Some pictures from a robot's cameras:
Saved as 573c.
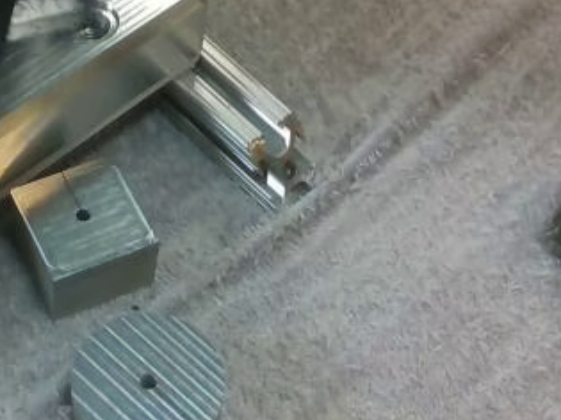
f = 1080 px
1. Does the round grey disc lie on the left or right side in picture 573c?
left
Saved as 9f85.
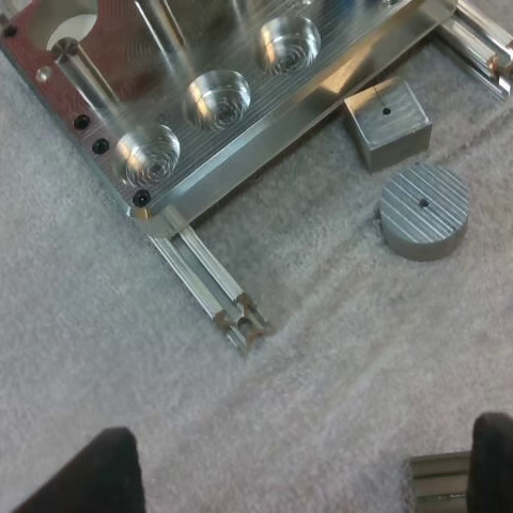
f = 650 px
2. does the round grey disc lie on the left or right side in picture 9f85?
right
